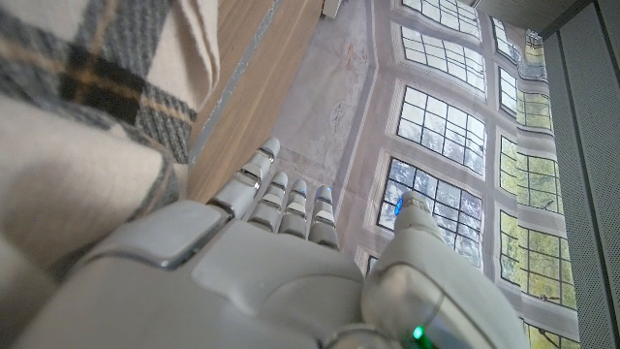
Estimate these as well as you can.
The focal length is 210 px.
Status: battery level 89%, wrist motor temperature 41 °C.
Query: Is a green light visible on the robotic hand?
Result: Yes, a green light is visible on the robotic hand.
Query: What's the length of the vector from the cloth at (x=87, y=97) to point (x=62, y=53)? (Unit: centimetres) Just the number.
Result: 1.7
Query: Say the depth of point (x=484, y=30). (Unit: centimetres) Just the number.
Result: 79.6
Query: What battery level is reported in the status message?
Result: 89%
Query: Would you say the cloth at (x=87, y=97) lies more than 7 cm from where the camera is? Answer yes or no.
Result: Yes.
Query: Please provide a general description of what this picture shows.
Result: The picture shows a pale robotic hand near a plaid fabric and a wood-toned surface, with a backdrop depicting tall, multi-paned windows and greenery.
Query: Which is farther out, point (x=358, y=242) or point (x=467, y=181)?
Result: point (x=467, y=181)
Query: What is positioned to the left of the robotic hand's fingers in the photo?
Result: A plaid fabric is to the left of the robotic hand's fingers.
